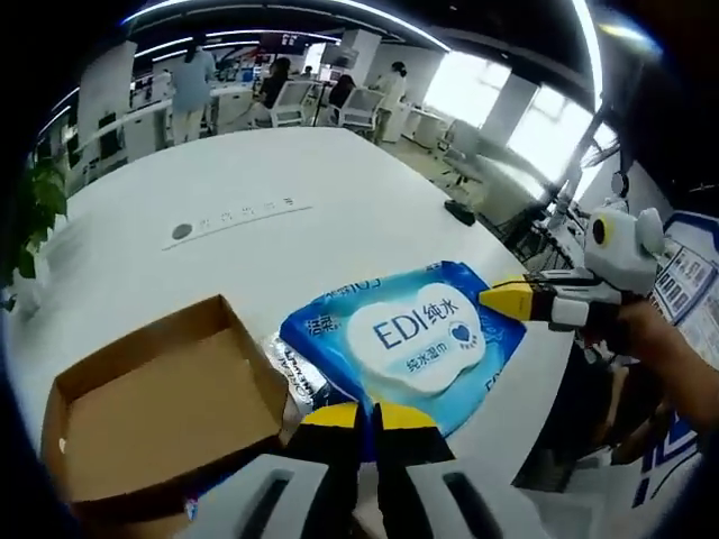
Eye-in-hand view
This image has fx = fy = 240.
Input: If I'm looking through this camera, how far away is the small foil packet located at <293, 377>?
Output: Somewhere near 23.1 cm.
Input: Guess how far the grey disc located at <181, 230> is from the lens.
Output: About 30.0 cm.
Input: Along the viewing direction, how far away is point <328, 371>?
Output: The camera is 11.4 cm from point <328, 371>.
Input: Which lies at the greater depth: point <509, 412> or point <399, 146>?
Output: Point <399, 146> is the more distant one.
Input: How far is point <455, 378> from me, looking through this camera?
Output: Maybe 13.5 cm.
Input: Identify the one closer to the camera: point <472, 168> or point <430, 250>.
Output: Point <430, 250>, by the look of it.
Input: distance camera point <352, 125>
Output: About 221.1 cm.
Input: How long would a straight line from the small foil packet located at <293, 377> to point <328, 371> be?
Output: Around 14.1 cm.
